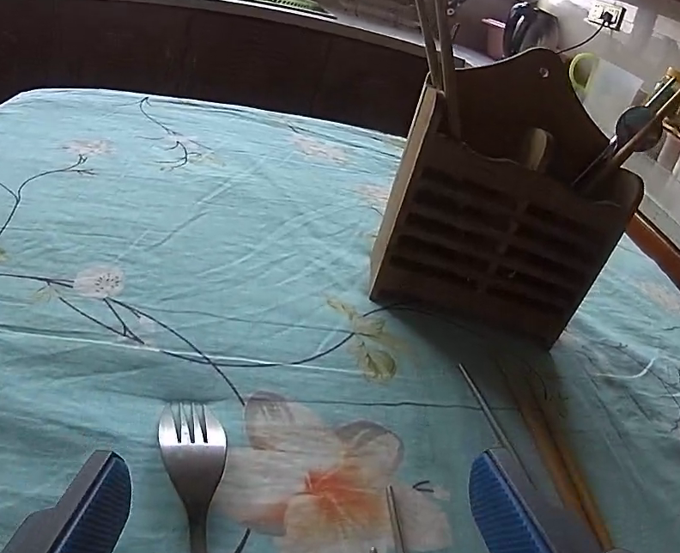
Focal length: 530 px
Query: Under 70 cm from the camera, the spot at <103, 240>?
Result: Yes.
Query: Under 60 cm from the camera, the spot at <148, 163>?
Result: Yes.
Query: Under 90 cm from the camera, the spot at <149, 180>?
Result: Yes.
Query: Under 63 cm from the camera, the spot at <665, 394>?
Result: Yes.
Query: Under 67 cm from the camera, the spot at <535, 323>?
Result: Yes.
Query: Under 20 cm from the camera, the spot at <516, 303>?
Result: No.
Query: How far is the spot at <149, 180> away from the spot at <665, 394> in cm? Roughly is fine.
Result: 46 cm.
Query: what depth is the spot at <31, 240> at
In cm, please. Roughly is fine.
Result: 31 cm.
